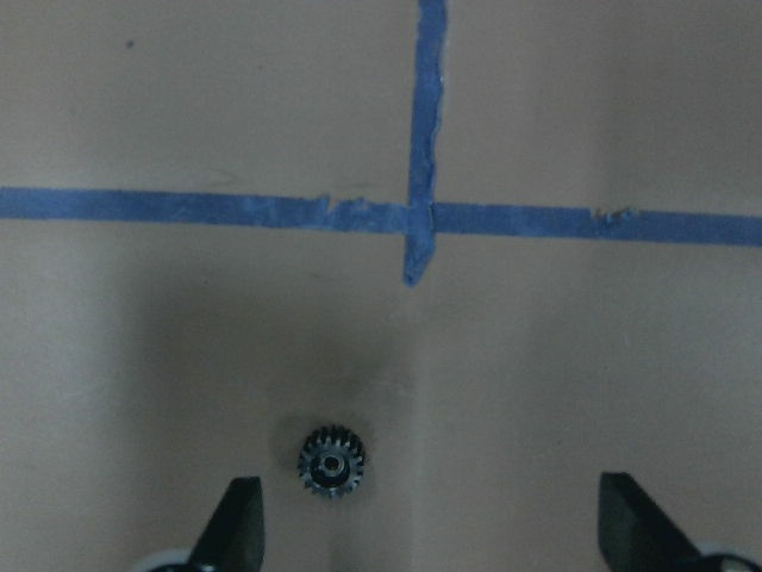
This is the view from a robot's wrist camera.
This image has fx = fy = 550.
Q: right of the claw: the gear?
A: No.
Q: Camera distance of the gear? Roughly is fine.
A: About 182 millimeters.
